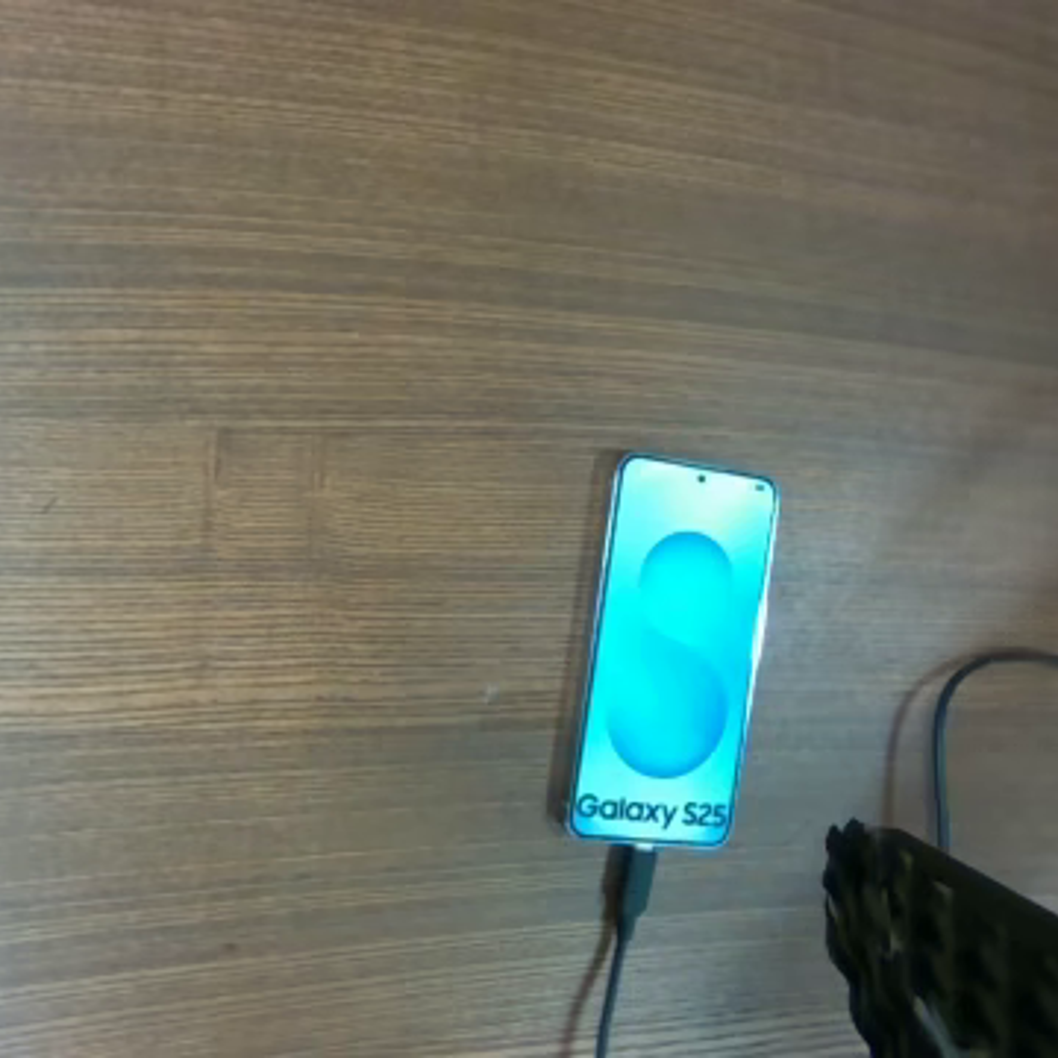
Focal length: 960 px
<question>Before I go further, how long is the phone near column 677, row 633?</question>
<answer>around 14.3 cm</answer>
